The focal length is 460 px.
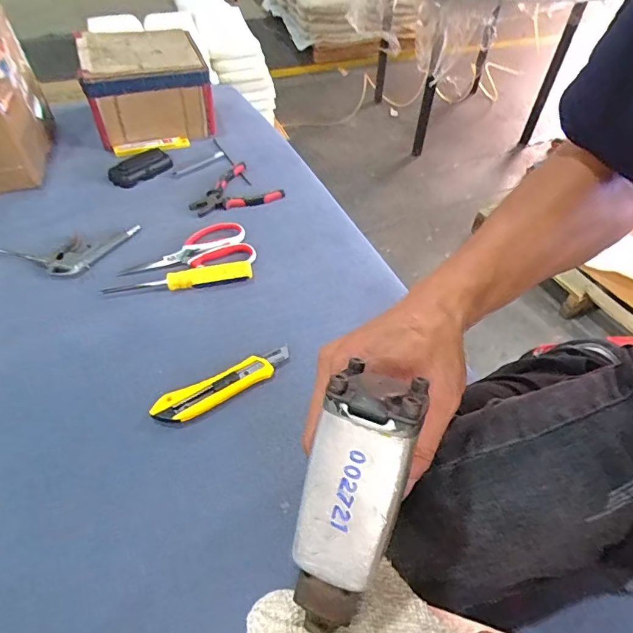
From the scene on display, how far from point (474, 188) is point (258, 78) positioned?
3.581 feet

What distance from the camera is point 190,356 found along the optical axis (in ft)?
1.833

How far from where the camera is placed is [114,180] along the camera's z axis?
790mm

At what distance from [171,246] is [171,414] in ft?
0.996

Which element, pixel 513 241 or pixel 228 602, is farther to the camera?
pixel 228 602

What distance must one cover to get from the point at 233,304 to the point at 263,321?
0.169 ft

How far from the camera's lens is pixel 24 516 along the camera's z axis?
44.7 cm

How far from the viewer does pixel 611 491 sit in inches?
13.45

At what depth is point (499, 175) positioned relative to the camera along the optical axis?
223.7 centimetres

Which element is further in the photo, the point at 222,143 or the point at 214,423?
the point at 222,143

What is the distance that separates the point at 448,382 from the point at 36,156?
2.642 ft

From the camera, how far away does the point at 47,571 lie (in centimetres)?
41.2

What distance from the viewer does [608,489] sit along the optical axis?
1.121ft

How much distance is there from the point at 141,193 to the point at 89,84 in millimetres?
208

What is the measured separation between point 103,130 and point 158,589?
30.42 inches

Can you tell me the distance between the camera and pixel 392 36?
7.124 ft

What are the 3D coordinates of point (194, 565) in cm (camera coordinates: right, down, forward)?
(-10.8, 22.1, 40.6)

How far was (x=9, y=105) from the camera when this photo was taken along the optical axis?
2.312 ft

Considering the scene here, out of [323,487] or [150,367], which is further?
[150,367]

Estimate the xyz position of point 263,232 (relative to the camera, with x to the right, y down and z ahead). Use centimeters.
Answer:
(-8.4, -13.2, 72.0)

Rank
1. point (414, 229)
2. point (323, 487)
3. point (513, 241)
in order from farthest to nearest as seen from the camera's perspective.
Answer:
point (414, 229), point (513, 241), point (323, 487)

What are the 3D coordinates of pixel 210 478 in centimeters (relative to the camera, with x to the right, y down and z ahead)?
(-10.6, 16.3, 45.9)

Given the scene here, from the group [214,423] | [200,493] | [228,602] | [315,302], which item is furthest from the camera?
[315,302]
